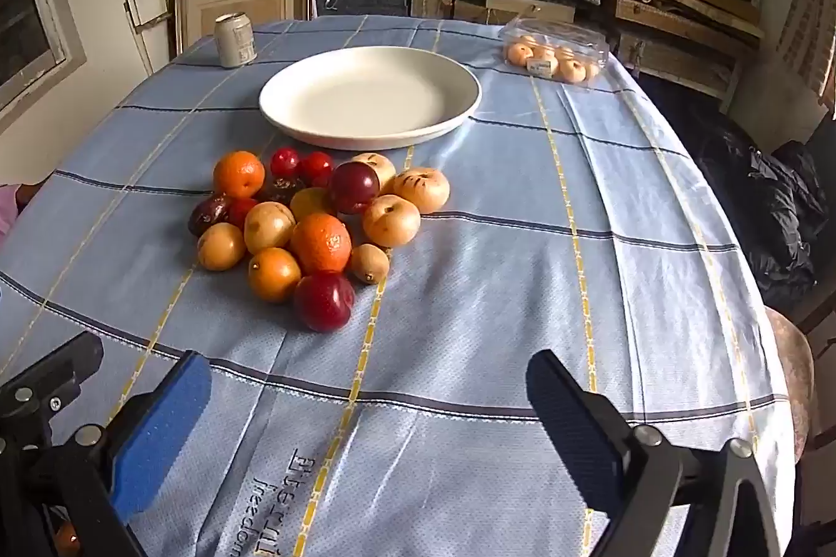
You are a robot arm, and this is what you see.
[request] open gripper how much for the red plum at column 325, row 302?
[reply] ~39 millimeters
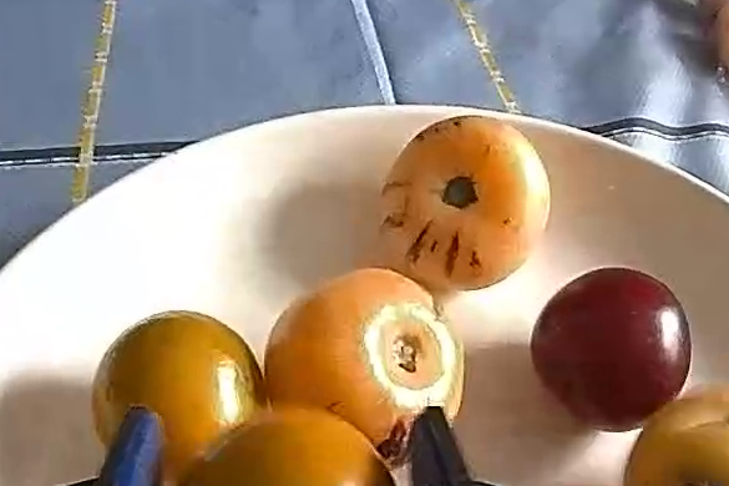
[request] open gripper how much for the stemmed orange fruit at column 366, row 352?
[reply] ~41 millimeters
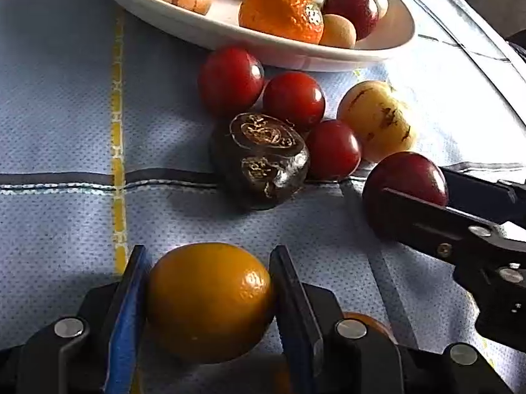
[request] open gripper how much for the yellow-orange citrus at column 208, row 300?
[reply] ~35 millimeters
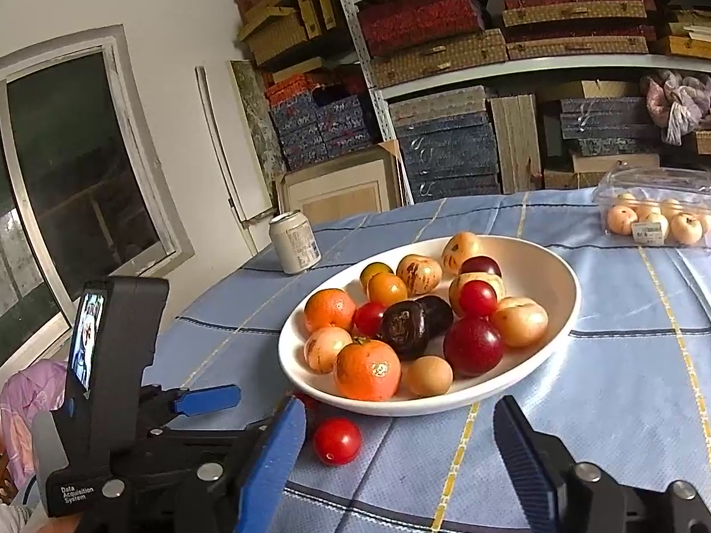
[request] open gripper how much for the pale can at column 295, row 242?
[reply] ~65 millimeters
